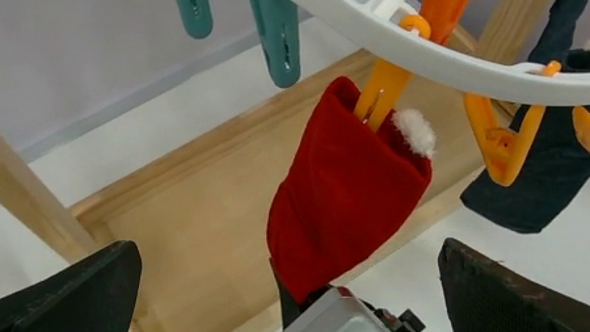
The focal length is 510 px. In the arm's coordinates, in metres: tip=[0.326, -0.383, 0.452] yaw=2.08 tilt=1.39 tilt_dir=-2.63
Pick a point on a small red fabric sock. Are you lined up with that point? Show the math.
Small red fabric sock: pixel (357, 180)
Where the gripper would land if it went straight down: (285, 322)
Error right in the picture: about 0.035 m
Error up in the picture: about 0.071 m
Picture right, in the arm's axes = (cos(yaw), sin(yaw)) = (cos(2.08), sin(2.08)) = (-0.487, 0.873)
Picture up, in the arm's axes = (-sin(yaw), cos(yaw)) = (-0.873, -0.487)
Move = error right * picture right + error up * picture up = 0.035 * (-0.487, 0.873) + 0.071 * (-0.873, -0.487) = (-0.079, -0.004) m
Goal = tip + move = (0.326, -0.383) + (-0.079, -0.004) = (0.247, -0.387) m
Length of the move = sqrt((-0.079)^2 + (-0.004)^2) = 0.079 m
Lined up (within 0.02 m)? 0.079 >= 0.02, so no
